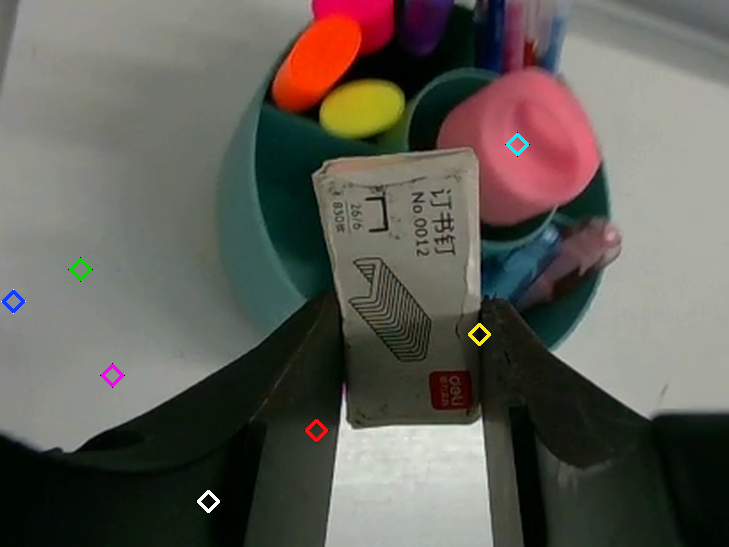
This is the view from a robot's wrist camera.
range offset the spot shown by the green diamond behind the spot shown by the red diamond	17.1 centimetres
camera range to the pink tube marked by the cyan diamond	19.7 centimetres
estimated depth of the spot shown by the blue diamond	28.1 centimetres
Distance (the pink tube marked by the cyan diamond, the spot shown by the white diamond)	15.3 centimetres
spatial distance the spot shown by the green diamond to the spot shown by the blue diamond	2.6 centimetres
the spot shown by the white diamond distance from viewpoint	6.7 centimetres
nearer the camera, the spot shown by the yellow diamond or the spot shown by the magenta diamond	the spot shown by the yellow diamond
